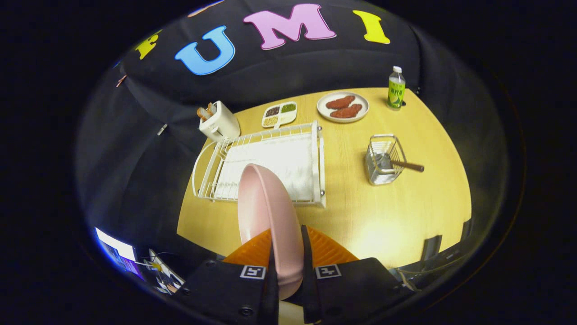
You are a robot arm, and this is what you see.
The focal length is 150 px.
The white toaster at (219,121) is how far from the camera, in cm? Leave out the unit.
49.4
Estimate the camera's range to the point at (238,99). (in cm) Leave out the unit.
71.3
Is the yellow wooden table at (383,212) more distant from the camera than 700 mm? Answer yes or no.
No.
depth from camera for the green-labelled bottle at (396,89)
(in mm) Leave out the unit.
330
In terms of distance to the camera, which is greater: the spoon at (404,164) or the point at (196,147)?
point at (196,147)
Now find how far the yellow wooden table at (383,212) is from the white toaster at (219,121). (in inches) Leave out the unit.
24.8
